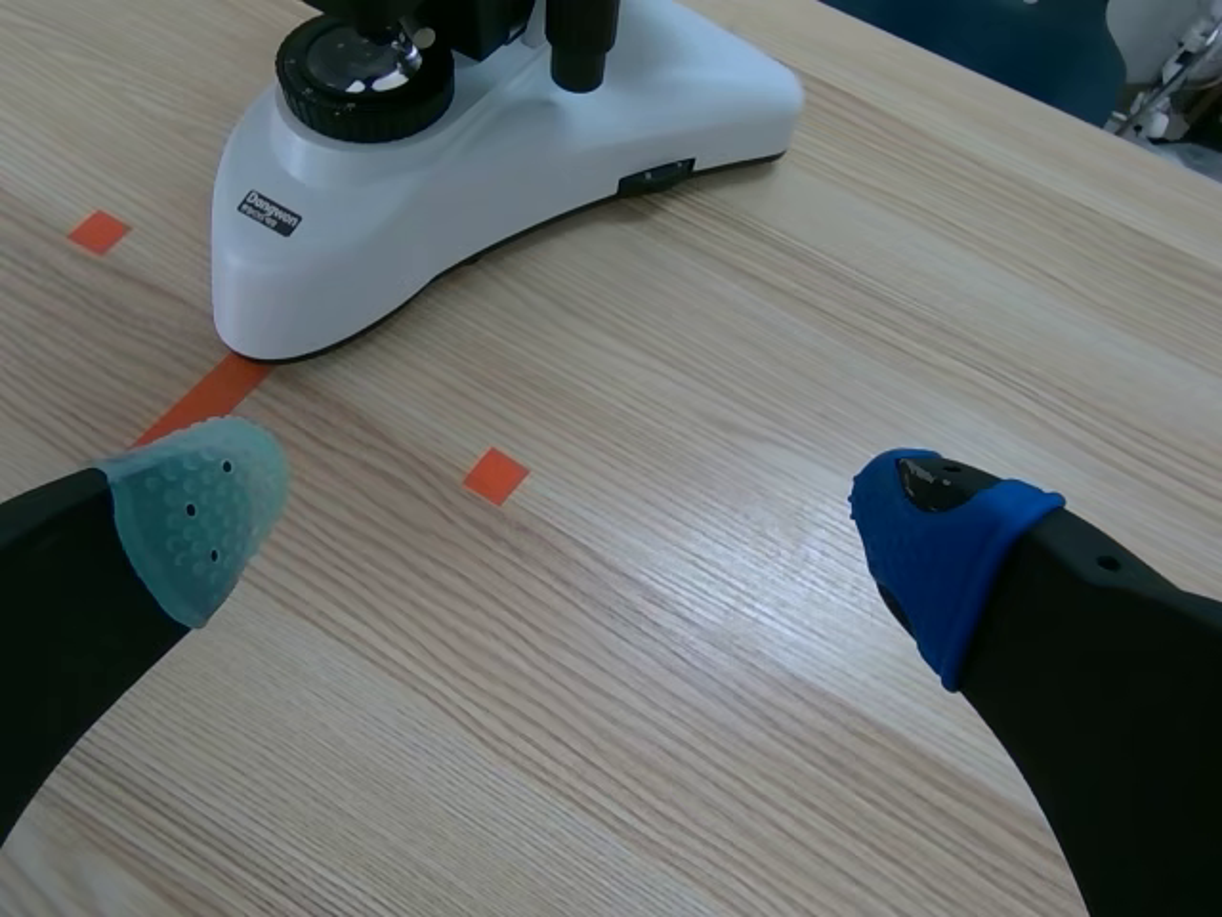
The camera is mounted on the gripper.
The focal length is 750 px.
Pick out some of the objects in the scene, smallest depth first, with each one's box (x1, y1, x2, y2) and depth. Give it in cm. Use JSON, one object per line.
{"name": "white microscope", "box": [212, 0, 802, 361], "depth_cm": 27.3}
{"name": "orange tape piece", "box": [464, 449, 529, 506], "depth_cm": 29.9}
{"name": "orange tape piece", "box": [134, 353, 275, 445], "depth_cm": 30.3}
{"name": "orange tape piece", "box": [69, 210, 130, 256], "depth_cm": 32.8}

